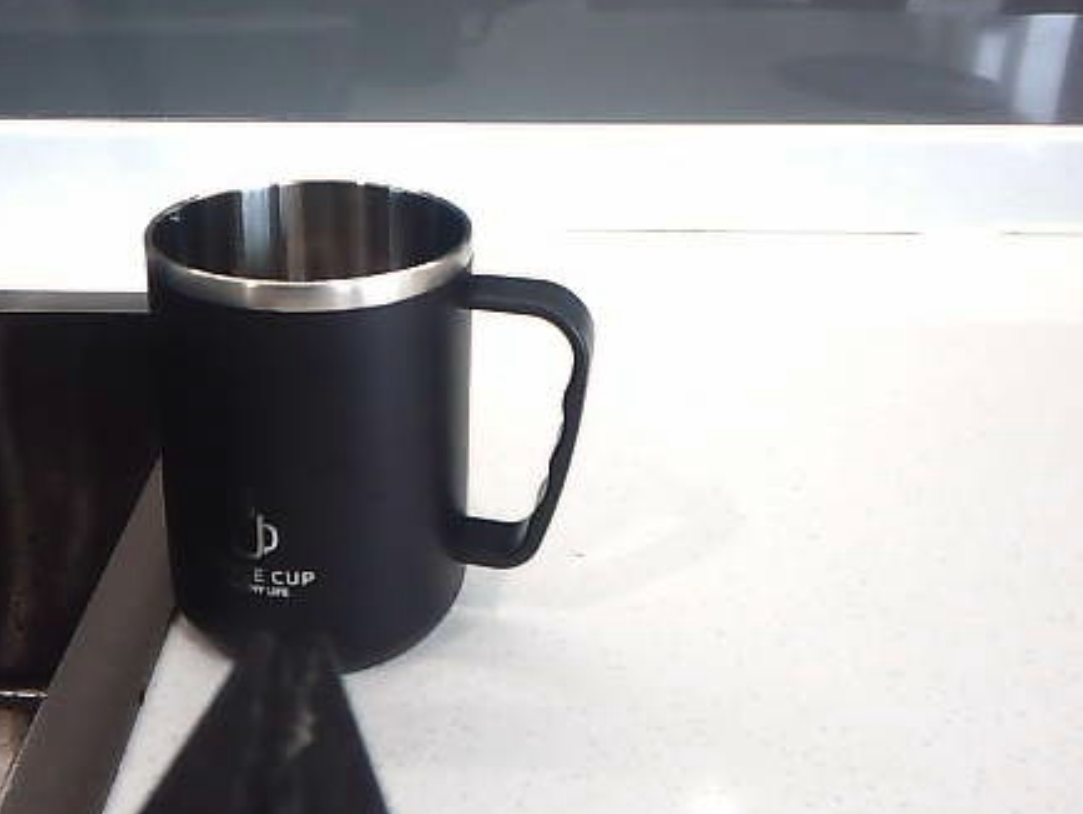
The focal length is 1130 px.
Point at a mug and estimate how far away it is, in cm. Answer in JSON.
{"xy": [313, 303], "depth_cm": 26.0}
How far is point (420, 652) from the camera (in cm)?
30.3
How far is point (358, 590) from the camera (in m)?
0.287
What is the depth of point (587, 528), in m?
0.357
